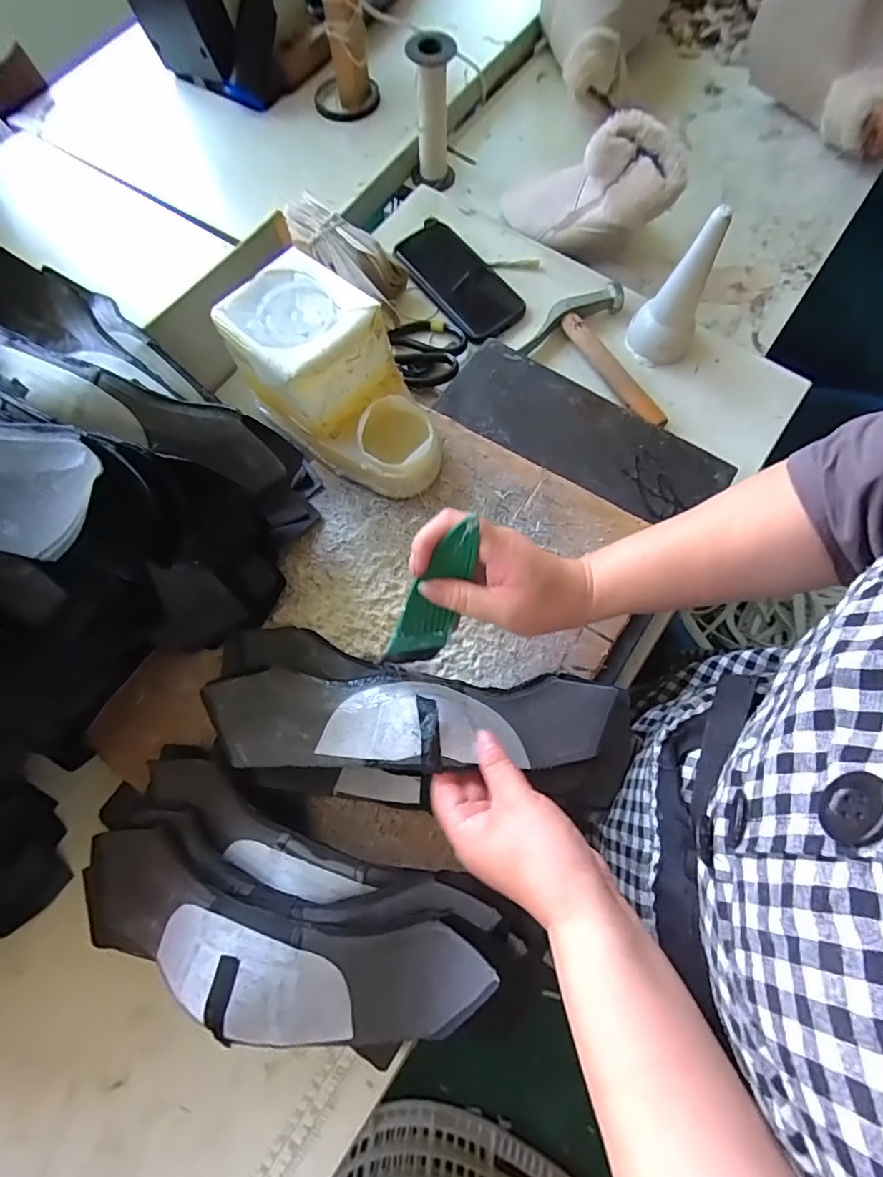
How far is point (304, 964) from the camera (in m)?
0.316
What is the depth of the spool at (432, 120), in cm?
64.7
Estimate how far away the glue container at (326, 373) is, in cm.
46.9
